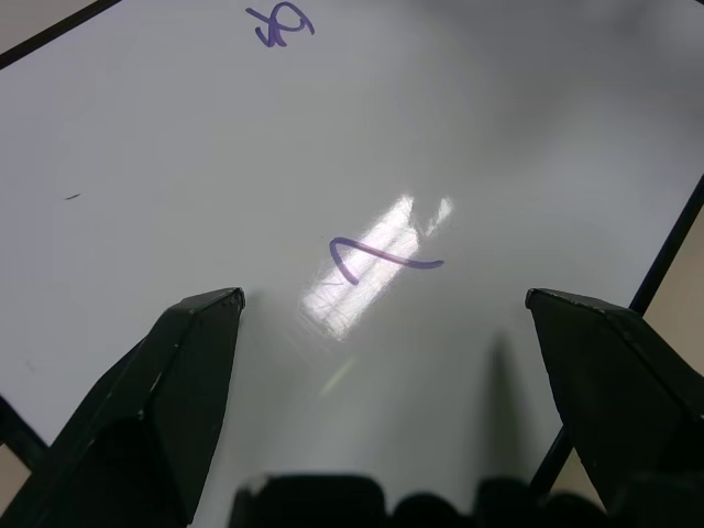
Is it the squiggle at (382, 254) or the point at (210, 312) that's farther from the camera? -> the squiggle at (382, 254)
Find the distance between the point at (409, 310) and the camera. No need to be exact. Say it as you would aloud. -> eleven centimetres
Between the point at (669, 303) and the point at (473, 393), what's the distance? No need to be exact. Say it as you would aloud. -> seven centimetres
Measured from the camera, is the point at (669, 303) farther than the point at (341, 451)? -> yes
depth from camera for the point at (473, 393)
No need to be exact. Say it as you would aloud. -> eleven centimetres
Kindly provide the distance between the squiggle at (382, 254) and the point at (210, 312). No need to be exact. Say it as you would aloud. -> five centimetres
